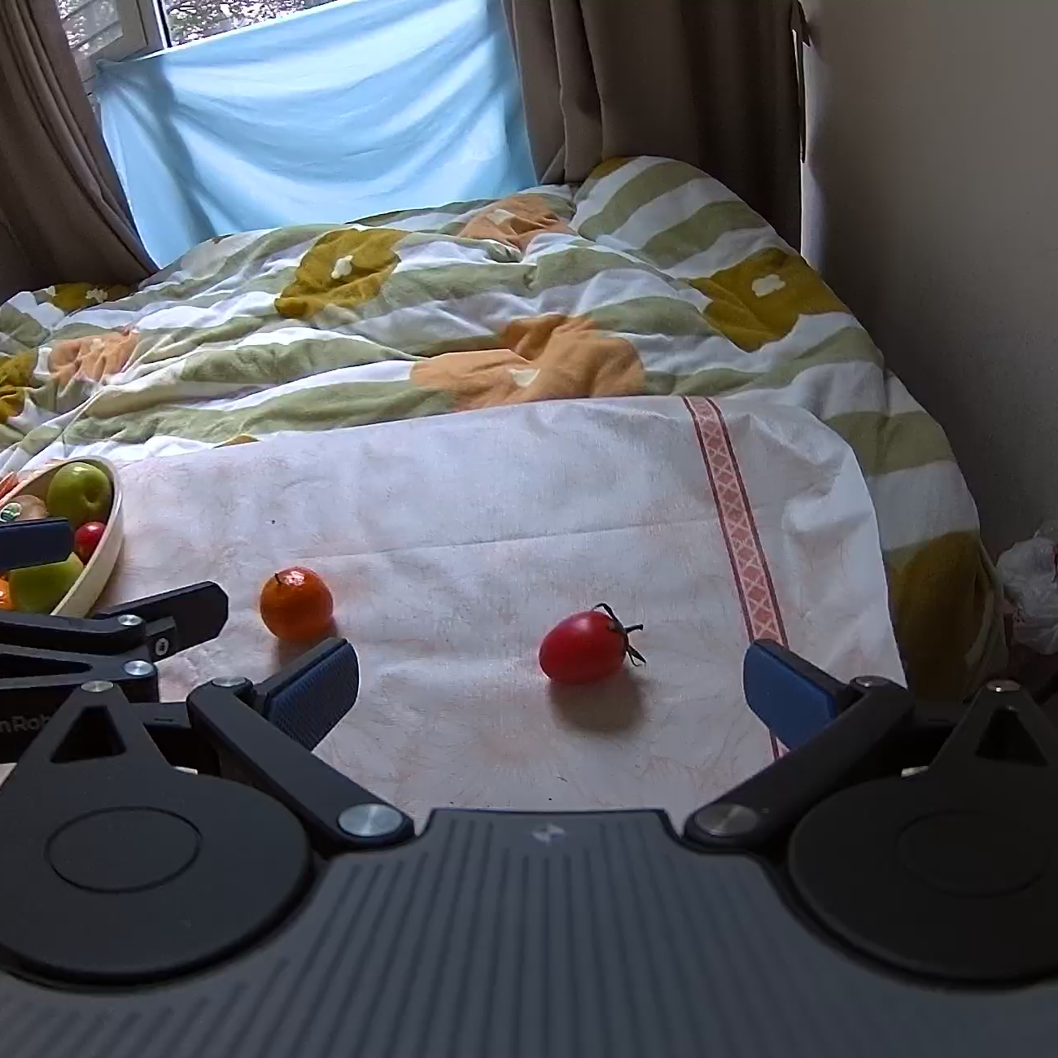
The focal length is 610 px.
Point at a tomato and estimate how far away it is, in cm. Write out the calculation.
Position in the image: (584, 648)
Opposite edges: (577, 613), (605, 677)
Apparent span = sqrt((605 - 577)^2 + (677 - 613)^2) = 70 px
True span ≈ 2.9 cm
Depth = focal length * true span / apparent span = 610 * 2.9 / 70 = 25.3 cm
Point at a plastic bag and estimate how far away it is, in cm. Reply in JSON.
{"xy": [1046, 570], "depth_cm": 51.7}
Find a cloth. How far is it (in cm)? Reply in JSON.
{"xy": [335, 111], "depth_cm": 121.8}
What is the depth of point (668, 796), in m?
0.212
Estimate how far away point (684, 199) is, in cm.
92.9
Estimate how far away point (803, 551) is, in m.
0.275
